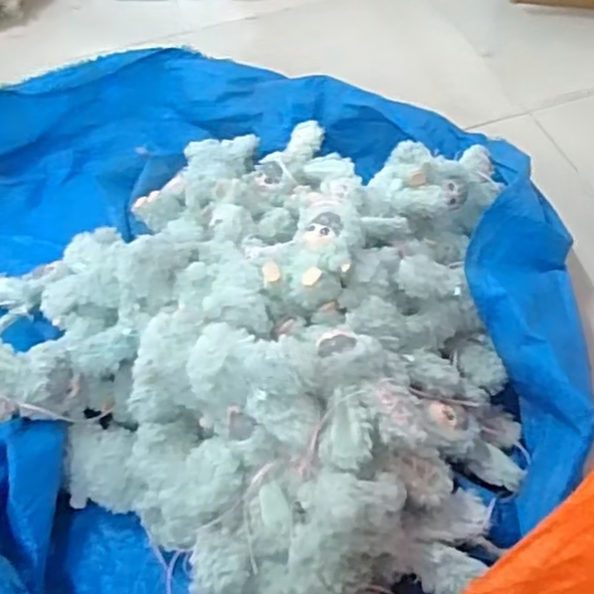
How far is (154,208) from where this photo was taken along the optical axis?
47.35 inches

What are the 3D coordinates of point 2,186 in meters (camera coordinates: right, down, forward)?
(-0.525, -0.202, 1.308)

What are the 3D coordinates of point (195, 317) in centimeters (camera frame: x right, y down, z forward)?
(-11.7, 2.2, 84.6)

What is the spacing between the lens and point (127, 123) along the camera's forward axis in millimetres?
1388

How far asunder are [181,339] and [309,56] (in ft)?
3.151

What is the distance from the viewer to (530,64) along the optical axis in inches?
65.37

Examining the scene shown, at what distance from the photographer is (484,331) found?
0.926m

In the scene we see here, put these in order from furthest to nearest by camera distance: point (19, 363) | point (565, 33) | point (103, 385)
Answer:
point (565, 33)
point (103, 385)
point (19, 363)

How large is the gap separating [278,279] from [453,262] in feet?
0.966

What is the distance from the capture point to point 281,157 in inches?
45.82

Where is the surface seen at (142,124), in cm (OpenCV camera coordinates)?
(-30.1, -34.1, 139.0)

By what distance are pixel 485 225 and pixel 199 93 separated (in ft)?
2.316

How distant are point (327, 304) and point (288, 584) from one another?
1.057 feet

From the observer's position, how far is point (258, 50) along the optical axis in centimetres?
164.6

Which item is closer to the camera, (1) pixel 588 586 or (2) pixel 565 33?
(1) pixel 588 586

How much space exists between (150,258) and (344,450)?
0.377 m

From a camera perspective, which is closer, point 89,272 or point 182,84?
point 89,272

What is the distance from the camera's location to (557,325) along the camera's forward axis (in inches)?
36.00

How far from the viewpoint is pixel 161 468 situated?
2.829 ft

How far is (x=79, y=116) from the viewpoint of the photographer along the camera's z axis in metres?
1.379

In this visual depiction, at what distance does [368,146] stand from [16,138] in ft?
2.136

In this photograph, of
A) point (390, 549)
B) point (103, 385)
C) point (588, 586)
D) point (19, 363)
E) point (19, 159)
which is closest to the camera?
point (588, 586)

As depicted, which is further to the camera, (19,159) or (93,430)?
(19,159)
